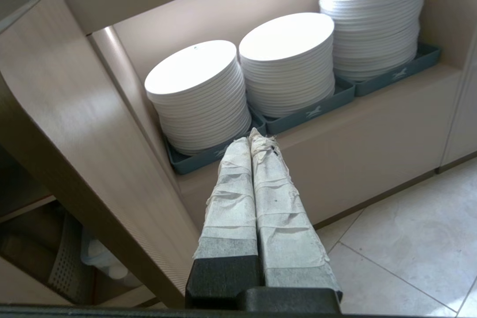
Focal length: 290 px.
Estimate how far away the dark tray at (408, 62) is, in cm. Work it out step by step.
Physical size ~ 26.8 cm
Endpoints: (355, 89), (439, 47)
Size in pixels = sqrt((439 - 355)**2 + (89 - 47)**2) = 94 px
Depth = focal length * physical size / size in pixels = 290 * 26.8 / 94 = 82.7 cm
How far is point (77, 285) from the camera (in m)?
0.899
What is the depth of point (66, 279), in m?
0.862
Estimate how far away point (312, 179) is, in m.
0.819
